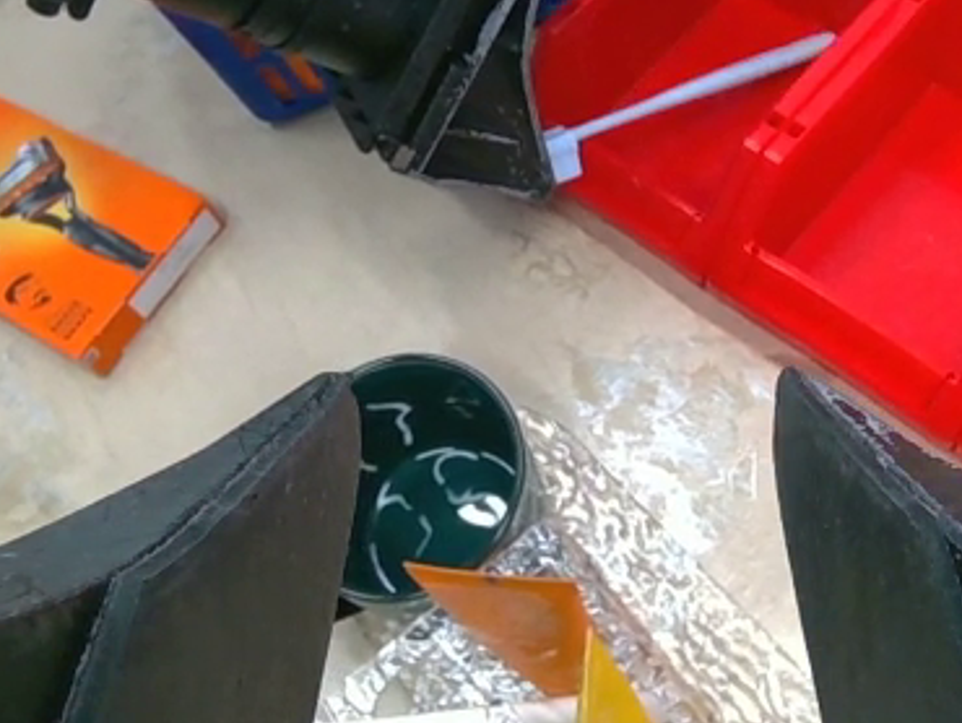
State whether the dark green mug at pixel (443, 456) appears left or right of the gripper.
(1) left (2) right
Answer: 1
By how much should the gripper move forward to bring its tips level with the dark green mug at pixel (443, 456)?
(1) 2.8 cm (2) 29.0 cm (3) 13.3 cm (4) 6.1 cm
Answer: 3
